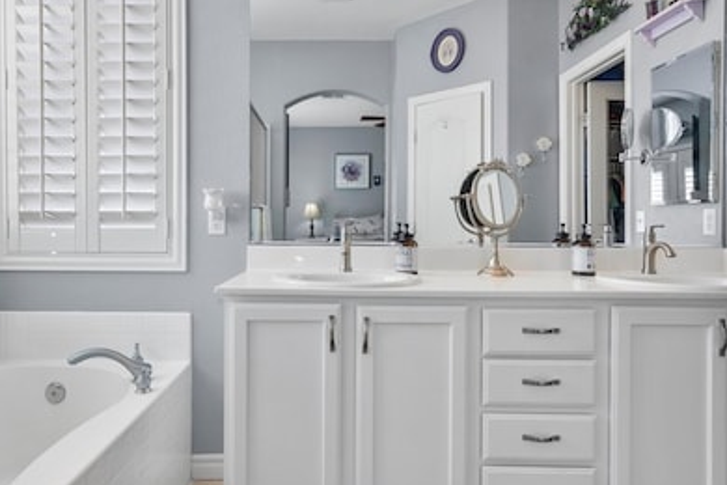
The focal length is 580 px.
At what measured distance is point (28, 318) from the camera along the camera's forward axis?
2.33 metres

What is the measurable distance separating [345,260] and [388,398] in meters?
0.64

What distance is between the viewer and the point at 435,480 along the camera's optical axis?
181 centimetres

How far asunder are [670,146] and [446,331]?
1.30m

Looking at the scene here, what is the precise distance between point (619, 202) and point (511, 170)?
17.8 inches

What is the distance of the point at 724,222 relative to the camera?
2374 millimetres

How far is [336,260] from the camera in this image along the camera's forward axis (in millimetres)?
2350

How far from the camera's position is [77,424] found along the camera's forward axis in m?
2.11

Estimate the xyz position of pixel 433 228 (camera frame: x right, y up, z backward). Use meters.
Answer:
(0.27, 0.06, -2.34)

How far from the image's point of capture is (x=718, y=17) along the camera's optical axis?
2.34 meters

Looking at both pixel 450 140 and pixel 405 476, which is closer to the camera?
pixel 405 476

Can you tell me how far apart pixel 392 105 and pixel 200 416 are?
1500 millimetres

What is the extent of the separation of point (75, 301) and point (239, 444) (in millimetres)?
1067

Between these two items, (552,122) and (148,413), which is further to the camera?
(552,122)

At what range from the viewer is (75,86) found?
2255 millimetres

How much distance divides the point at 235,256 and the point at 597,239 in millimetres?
1460

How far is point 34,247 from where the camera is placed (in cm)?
231

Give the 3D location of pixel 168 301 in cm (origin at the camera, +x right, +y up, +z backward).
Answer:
(-81, -24, -238)

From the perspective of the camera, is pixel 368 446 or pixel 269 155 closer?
pixel 368 446

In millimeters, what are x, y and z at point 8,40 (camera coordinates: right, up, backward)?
(-1446, 822, -2243)

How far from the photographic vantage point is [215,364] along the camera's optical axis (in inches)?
94.4
